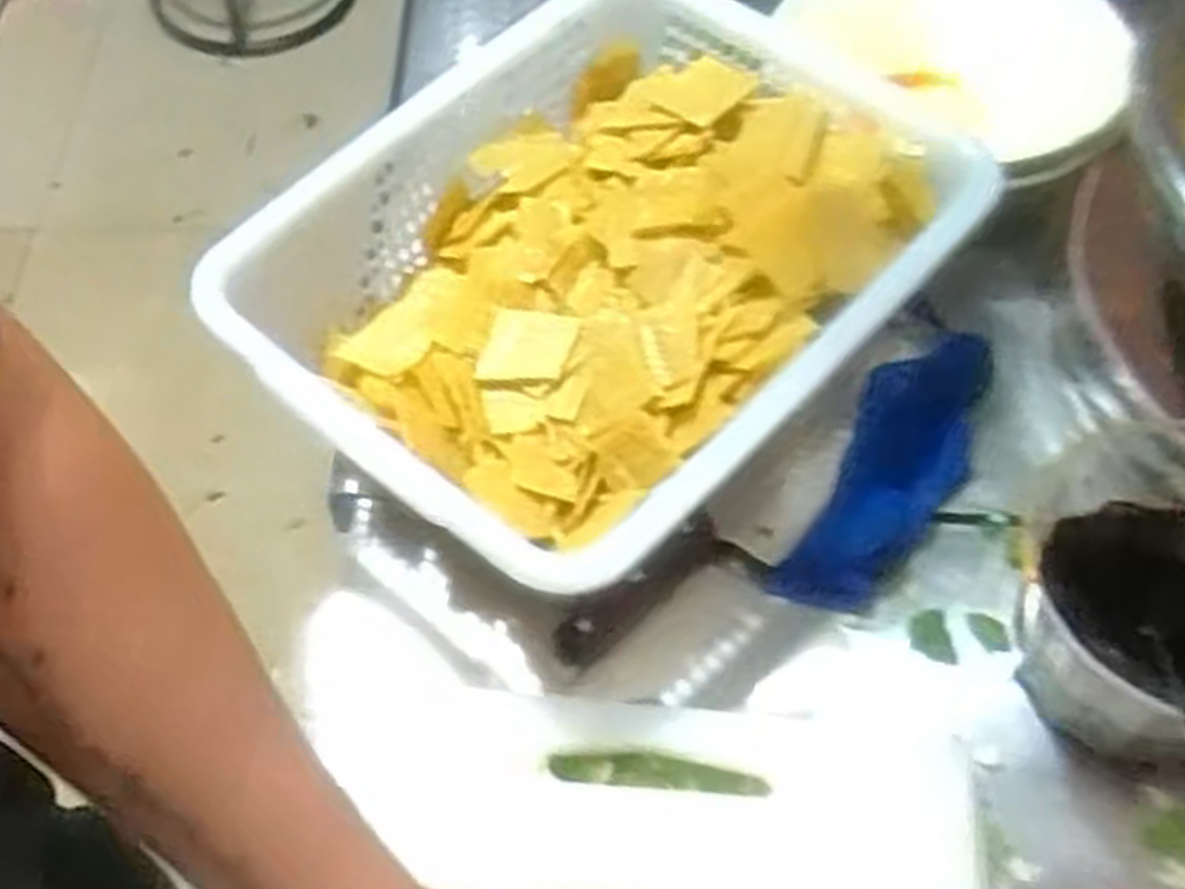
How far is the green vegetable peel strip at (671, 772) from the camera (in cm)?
63.2
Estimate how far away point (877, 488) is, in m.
0.702
